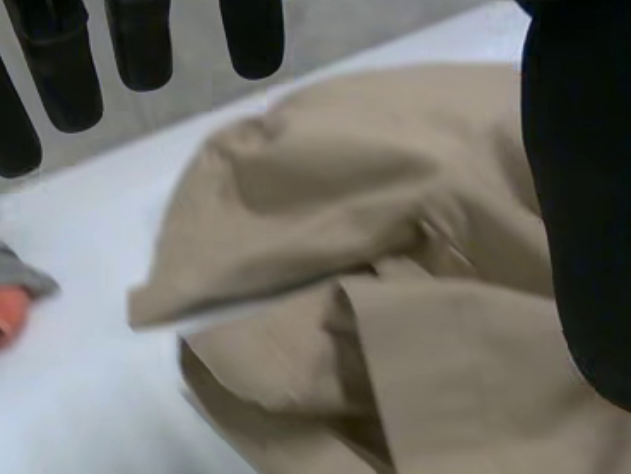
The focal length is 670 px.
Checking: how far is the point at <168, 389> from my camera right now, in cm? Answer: 31.5 centimetres
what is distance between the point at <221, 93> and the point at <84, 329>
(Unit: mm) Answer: 481 millimetres
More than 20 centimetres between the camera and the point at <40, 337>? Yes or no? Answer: Yes
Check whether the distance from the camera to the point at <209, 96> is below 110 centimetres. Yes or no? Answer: Yes
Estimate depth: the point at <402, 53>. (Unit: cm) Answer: 83.4 centimetres
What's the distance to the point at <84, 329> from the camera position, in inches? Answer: 15.1 inches
